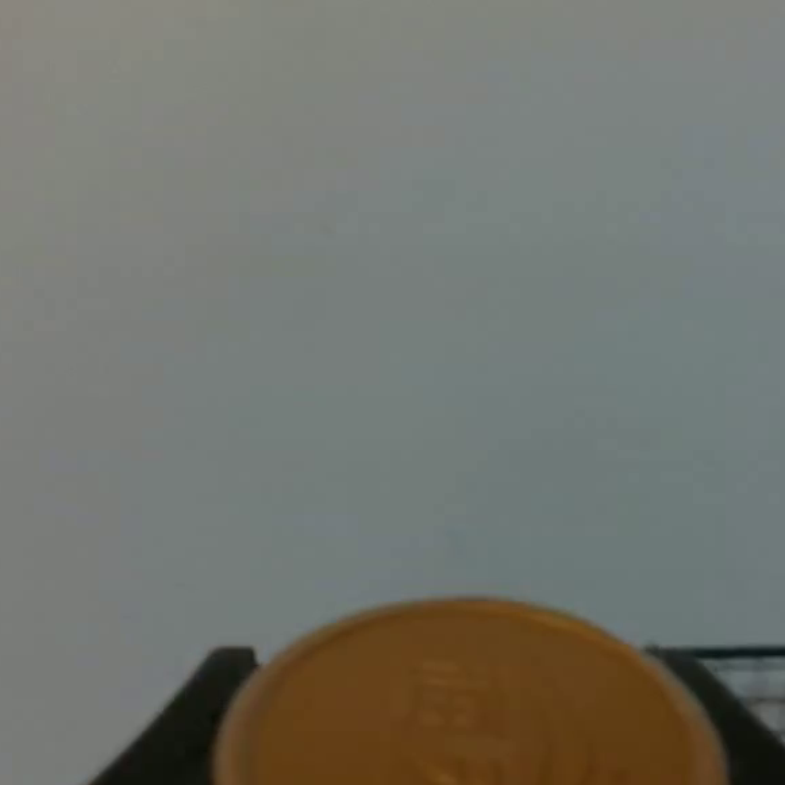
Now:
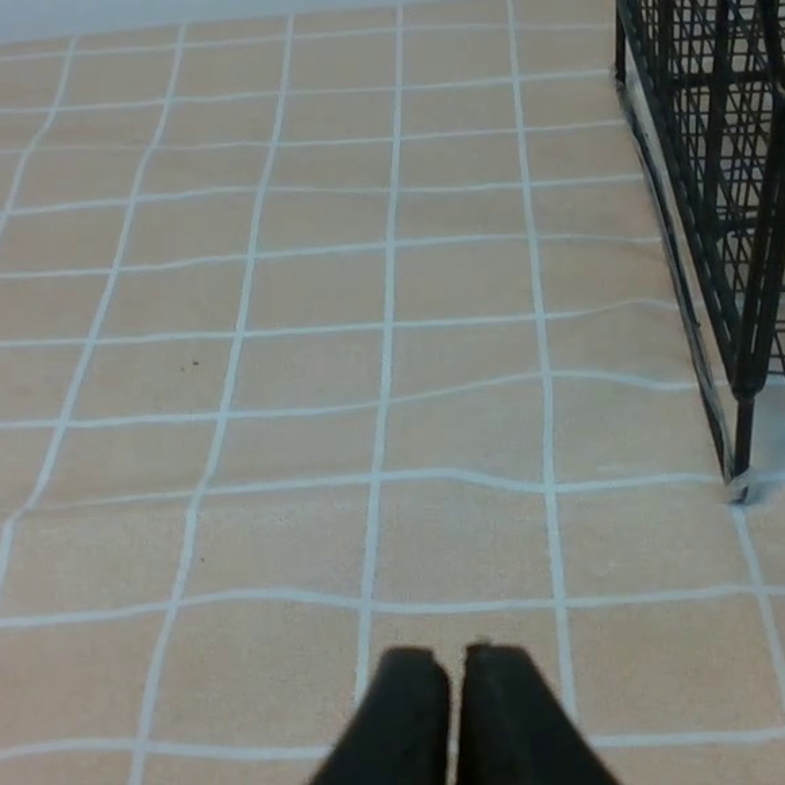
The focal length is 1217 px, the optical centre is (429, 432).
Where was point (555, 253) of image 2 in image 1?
out of view
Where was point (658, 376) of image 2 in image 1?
out of view
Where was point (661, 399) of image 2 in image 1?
out of view
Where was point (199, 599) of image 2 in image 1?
out of view
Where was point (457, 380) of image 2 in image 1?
out of view
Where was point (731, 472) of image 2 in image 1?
out of view
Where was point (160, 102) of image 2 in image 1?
out of view
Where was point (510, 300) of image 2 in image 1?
out of view
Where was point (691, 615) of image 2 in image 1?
out of view
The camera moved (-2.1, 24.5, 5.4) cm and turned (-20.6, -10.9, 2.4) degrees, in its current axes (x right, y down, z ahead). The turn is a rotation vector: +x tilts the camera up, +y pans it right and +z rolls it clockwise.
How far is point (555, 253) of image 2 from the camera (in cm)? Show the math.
In image 1: out of view, so can't triangulate
Depth by eye ≈ 41.2 cm
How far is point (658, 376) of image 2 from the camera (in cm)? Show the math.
In image 1: out of view, so can't triangulate
Depth by eye ≈ 36.1 cm
